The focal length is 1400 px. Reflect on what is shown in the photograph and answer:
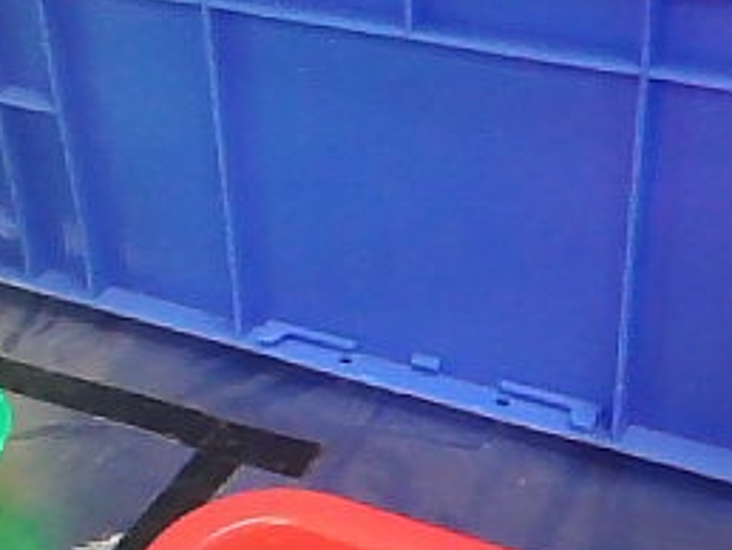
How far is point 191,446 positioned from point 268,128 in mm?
108

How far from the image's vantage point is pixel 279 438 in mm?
465

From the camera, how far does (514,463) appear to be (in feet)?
1.47

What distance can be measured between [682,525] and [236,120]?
18.8 centimetres

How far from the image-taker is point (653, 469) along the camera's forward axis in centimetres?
44.4

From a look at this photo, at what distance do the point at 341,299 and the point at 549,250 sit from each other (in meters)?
0.08

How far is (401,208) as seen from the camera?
44.1 cm

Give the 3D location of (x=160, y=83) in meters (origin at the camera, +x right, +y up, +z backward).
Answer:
(-0.067, 0.062, -0.458)

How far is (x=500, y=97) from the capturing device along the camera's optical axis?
0.40 m

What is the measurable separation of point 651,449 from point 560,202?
3.36 inches

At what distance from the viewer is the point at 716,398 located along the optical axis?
0.42 m

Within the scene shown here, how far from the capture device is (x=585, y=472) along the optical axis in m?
0.44

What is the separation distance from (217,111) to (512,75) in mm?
103

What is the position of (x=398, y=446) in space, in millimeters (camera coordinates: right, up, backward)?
(11, -57, -459)

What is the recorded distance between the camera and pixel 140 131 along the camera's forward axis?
1.552 ft

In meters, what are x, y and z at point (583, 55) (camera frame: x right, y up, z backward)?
(0.059, 0.060, -0.383)

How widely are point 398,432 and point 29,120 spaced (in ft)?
0.56

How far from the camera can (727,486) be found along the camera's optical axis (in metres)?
0.43
